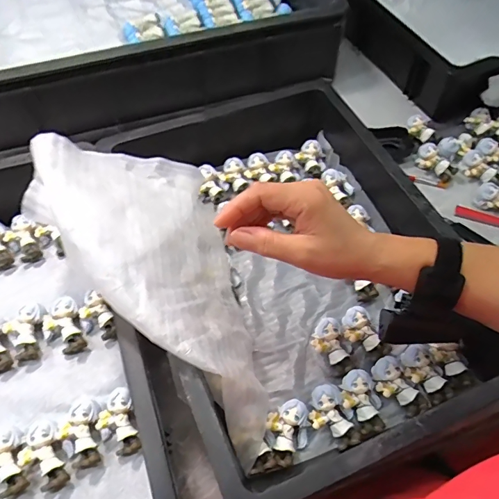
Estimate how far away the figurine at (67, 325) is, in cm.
44.6
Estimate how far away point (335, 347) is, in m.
0.43
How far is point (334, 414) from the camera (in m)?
0.39
